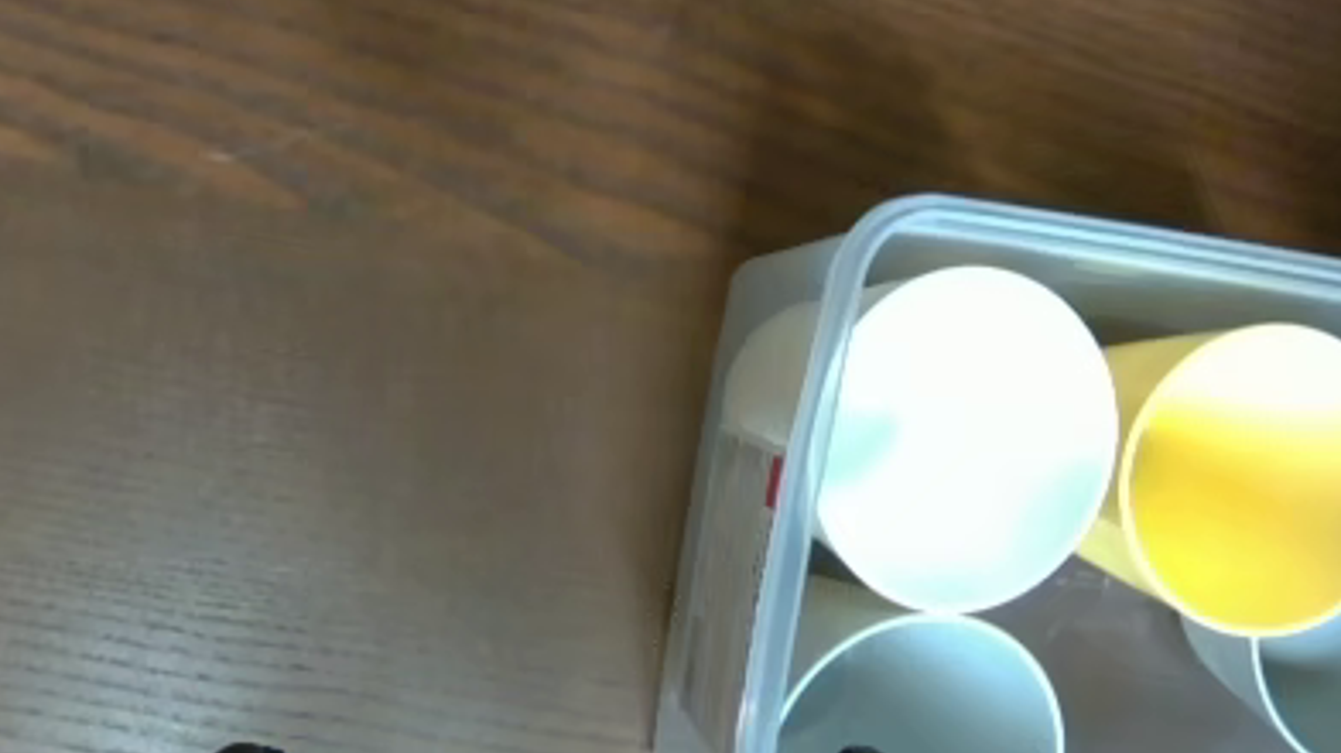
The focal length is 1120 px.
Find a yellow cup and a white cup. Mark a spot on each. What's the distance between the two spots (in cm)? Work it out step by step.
Yellow cup: at (1253, 528), depth ≈ 28.6 cm
White cup: at (918, 686), depth ≈ 30.0 cm
Offset across the image ≈ 9.4 cm
Depth offset = 30.0 - 28.6 = 1.4 cm
Straight-line distance = sqrt(offset across the image^2 + depth offset^2) = sqrt(9.4^2 + 1.4^2) = 9.5 cm
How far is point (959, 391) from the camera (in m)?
0.258
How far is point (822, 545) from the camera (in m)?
0.284
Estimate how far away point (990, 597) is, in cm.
25.6
